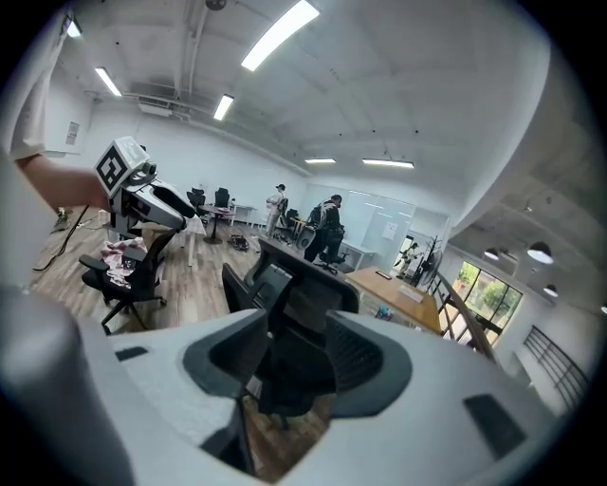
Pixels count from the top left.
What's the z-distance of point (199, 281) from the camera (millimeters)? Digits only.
1504
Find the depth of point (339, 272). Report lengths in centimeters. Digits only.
343.5
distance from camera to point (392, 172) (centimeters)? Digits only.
358.4
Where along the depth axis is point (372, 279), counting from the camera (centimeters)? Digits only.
149.5
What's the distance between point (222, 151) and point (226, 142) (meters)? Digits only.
0.302
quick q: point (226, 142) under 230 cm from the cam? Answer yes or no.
no
